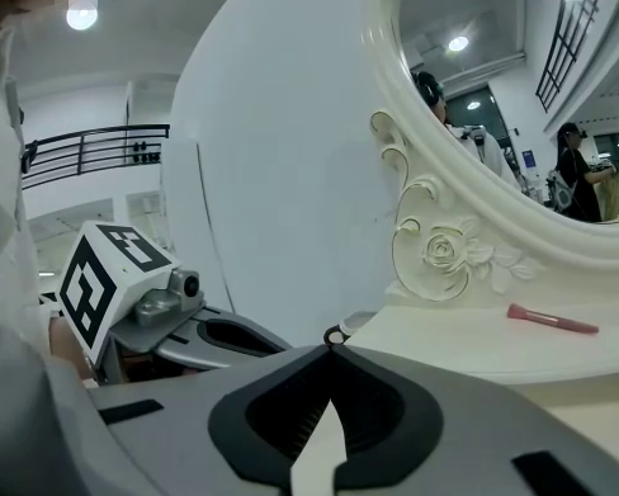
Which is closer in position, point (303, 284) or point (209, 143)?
point (303, 284)

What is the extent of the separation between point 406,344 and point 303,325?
0.444m

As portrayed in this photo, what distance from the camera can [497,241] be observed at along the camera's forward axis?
175mm

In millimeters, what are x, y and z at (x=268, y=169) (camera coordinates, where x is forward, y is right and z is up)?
(571, -131, 243)

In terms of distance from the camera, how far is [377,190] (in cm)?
32.8

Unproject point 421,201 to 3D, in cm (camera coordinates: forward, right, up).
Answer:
(24.1, 15.9, 6.9)

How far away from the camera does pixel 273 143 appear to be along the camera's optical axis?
1.734 feet

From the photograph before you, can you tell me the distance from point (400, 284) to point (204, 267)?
46.17 inches

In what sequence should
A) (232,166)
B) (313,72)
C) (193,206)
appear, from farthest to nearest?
(193,206), (232,166), (313,72)

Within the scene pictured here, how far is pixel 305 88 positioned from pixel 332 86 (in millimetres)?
97

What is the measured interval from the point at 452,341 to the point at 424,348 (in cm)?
3.4

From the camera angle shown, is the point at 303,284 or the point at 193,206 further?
the point at 193,206

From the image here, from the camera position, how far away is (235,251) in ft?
3.013

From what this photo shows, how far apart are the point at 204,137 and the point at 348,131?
1.085 meters

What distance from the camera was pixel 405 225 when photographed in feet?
0.862

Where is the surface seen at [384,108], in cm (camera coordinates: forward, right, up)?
(23.3, 10.6, 20.9)

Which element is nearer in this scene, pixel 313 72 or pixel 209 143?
pixel 313 72

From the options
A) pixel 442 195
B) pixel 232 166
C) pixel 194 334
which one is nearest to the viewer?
pixel 194 334

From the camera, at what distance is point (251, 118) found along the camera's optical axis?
1.951ft

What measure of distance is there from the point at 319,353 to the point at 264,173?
1.956ft

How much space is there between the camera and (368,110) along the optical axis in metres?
0.296

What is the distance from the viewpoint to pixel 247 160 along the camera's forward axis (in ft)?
2.164

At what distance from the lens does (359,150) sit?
13.08 inches
